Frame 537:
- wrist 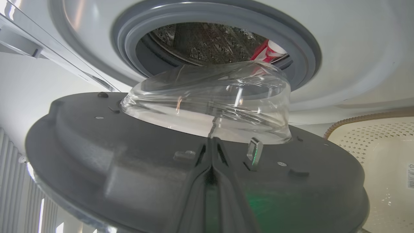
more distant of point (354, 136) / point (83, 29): point (354, 136)
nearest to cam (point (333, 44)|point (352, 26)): point (352, 26)
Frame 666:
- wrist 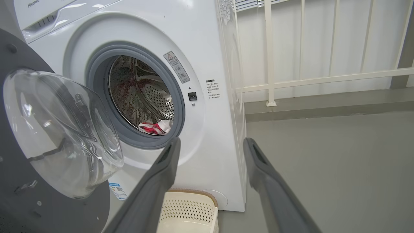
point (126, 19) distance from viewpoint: 366 millimeters
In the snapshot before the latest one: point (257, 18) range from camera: 137 millimeters
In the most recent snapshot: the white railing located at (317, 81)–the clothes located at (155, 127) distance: 1176 millimeters
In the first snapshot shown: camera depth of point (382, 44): 145 millimeters
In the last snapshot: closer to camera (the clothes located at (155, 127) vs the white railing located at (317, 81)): the clothes
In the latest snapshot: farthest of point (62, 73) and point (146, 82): point (146, 82)
